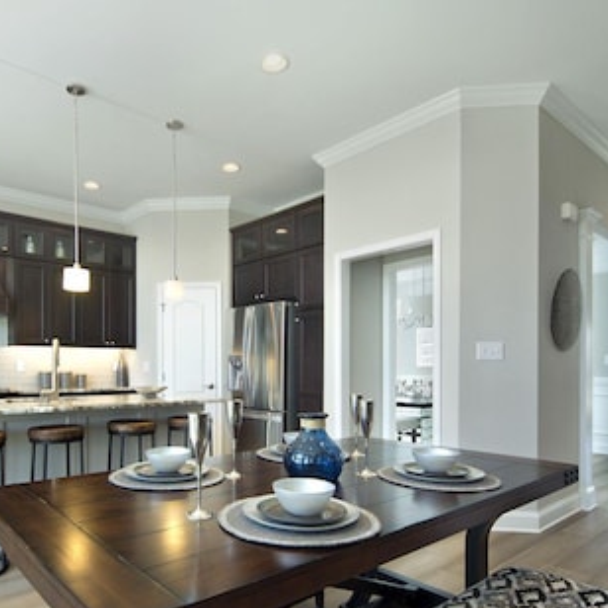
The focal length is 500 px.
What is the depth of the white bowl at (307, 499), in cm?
117.5
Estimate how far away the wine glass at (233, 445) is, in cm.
182.0
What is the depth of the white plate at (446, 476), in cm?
167.5
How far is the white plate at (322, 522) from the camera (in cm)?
122.0
